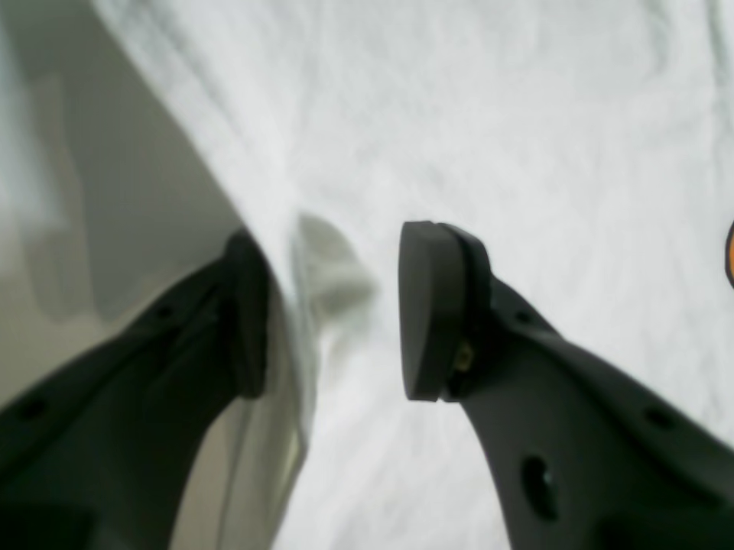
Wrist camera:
From where the picture was taken, the spot at (x=341, y=398) is about 12.2 centimetres away.
The spot at (x=95, y=367) lies at roughly 6.4 centimetres from the camera.
As the crow flies, the spot at (x=302, y=96) to the spot at (x=36, y=255) is 8.0 centimetres.
Going straight from the spot at (x=89, y=80) to the spot at (x=672, y=92) covers 21.7 centimetres.
The range from the camera to the spot at (x=672, y=92) is 18.3 centimetres.
Seen from the camera, the spot at (x=36, y=255) lies at a depth of 9.1 centimetres.
The spot at (x=89, y=80) is at a depth of 9.6 centimetres.
